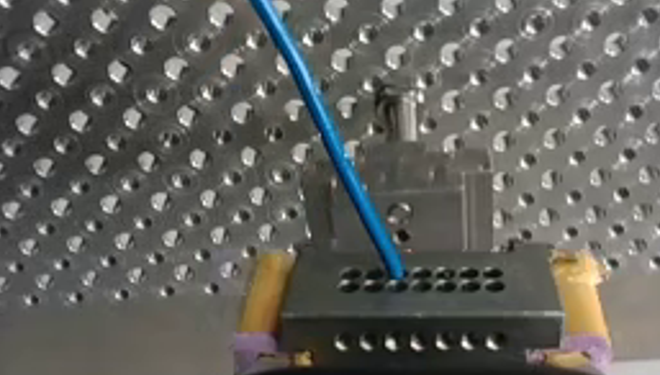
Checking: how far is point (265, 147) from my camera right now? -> Approximately 32.0 centimeters.
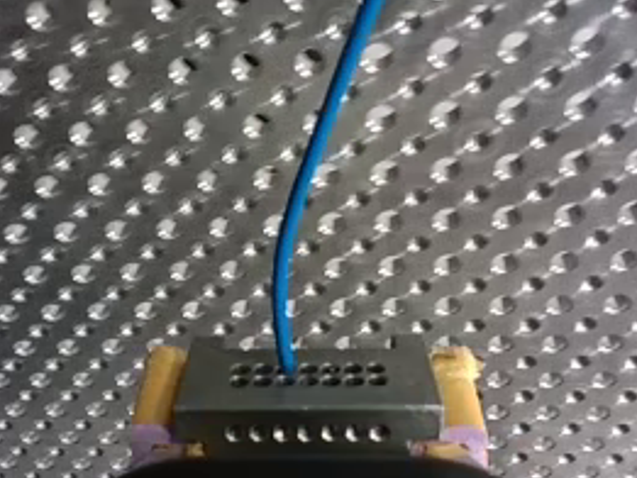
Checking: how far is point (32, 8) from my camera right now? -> Approximately 21.4 centimeters.
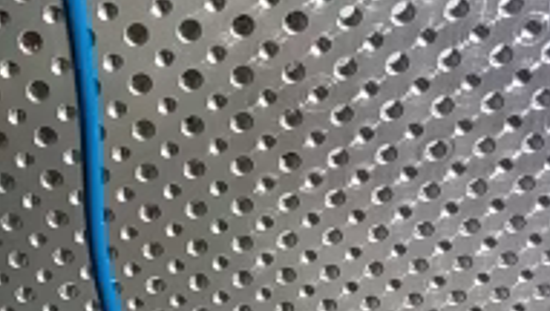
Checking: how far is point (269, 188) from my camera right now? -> Approximately 37.4 centimeters.
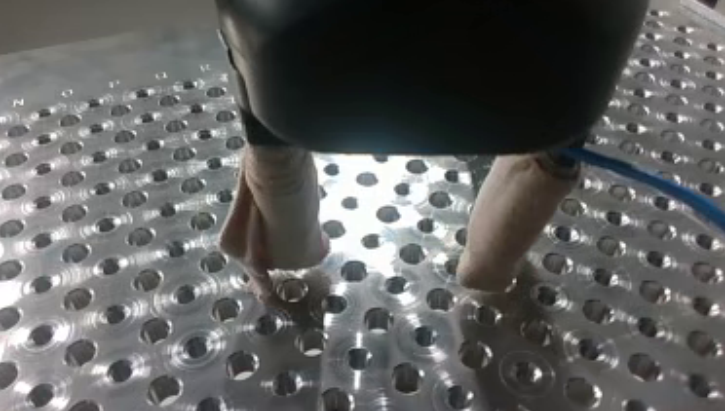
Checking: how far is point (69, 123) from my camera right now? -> Approximately 24.1 centimeters.
